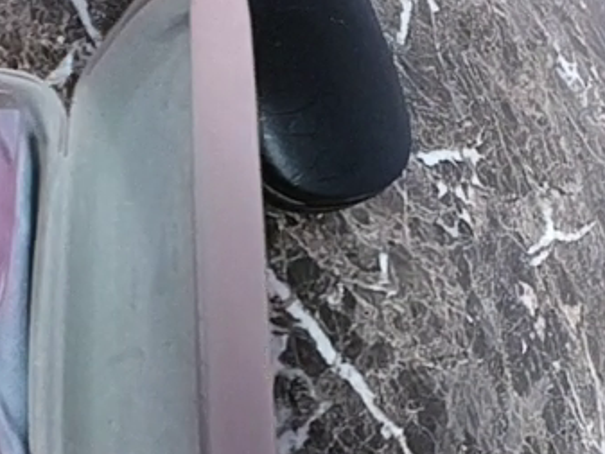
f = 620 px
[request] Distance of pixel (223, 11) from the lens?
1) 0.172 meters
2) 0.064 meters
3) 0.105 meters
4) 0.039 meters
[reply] 3) 0.105 meters
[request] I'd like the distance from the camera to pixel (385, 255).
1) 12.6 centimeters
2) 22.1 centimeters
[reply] 2) 22.1 centimeters
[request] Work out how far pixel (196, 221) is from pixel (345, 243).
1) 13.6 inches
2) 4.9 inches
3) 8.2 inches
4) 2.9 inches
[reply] 2) 4.9 inches
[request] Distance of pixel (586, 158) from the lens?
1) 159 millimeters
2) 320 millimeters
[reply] 2) 320 millimeters
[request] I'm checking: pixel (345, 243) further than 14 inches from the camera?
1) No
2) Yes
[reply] 1) No
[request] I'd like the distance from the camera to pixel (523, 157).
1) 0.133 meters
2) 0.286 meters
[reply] 2) 0.286 meters
